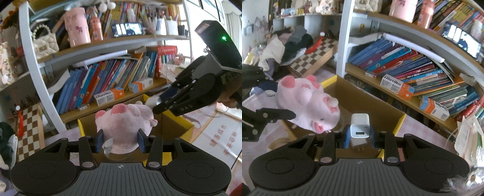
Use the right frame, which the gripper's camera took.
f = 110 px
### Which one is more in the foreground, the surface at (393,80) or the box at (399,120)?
box at (399,120)

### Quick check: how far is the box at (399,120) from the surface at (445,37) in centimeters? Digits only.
31.1

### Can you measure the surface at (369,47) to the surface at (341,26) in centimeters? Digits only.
16.2

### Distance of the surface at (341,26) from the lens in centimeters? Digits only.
39.3

